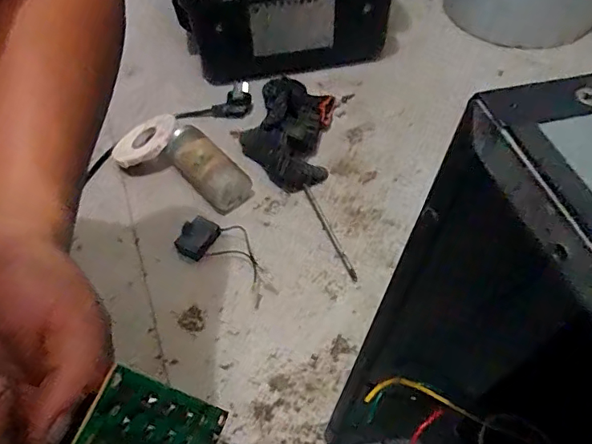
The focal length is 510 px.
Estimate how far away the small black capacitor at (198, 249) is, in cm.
60.0
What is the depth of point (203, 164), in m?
0.62
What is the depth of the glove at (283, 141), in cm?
69.7
